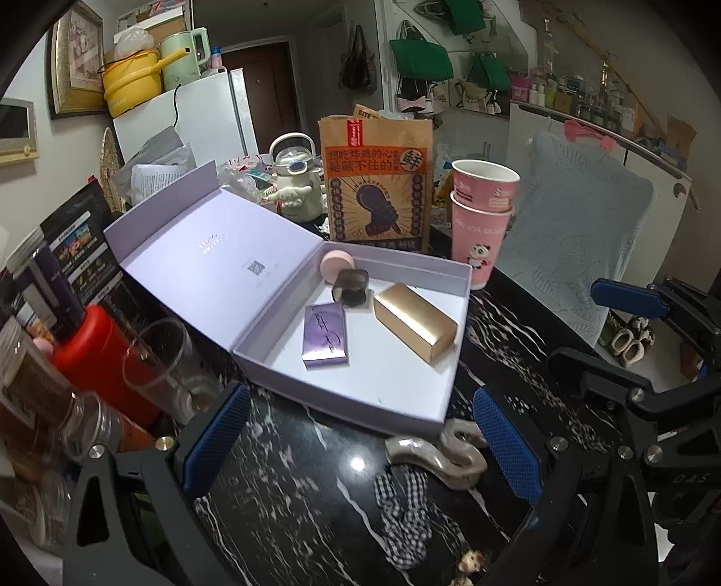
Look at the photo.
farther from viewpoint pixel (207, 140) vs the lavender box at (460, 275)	pixel (207, 140)
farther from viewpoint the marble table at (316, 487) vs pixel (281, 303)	pixel (281, 303)
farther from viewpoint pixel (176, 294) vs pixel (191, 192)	pixel (191, 192)
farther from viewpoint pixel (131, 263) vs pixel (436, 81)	pixel (436, 81)
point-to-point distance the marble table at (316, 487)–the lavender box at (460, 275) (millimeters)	304
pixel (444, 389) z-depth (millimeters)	275
